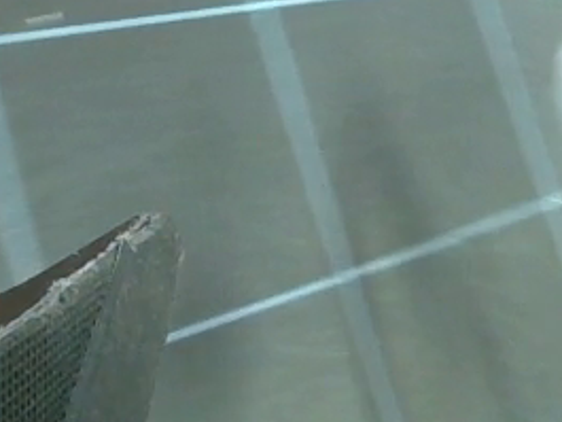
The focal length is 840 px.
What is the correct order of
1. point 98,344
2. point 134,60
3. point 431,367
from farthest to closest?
point 431,367, point 134,60, point 98,344

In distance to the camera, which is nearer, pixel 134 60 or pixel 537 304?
pixel 134 60

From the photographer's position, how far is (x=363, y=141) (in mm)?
327

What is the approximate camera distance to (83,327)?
0.114 metres

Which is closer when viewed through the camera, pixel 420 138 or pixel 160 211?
pixel 160 211

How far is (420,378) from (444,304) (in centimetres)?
3.0

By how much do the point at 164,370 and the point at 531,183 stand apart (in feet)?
0.575

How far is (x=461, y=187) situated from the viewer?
0.341 meters

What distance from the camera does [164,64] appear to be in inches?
11.85

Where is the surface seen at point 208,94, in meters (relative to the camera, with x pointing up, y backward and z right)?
(0.042, -0.305, -0.025)

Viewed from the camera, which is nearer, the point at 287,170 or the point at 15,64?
the point at 15,64

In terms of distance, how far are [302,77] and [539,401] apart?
0.536 ft

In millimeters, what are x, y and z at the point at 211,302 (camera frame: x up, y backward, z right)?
(-30, -292, -23)

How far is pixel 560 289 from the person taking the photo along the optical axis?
352 mm

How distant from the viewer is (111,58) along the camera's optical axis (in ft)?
0.965

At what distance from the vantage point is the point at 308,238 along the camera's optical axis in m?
0.311

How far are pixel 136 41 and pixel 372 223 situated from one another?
0.110 meters

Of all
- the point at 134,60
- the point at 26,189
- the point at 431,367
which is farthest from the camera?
the point at 431,367

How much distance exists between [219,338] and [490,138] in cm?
14.6

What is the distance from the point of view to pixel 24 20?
11.22 inches

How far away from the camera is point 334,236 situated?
0.315 metres

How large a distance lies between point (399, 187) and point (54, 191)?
0.129 metres

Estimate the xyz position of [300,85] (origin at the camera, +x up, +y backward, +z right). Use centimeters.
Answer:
(4.8, -32.0, 0.8)
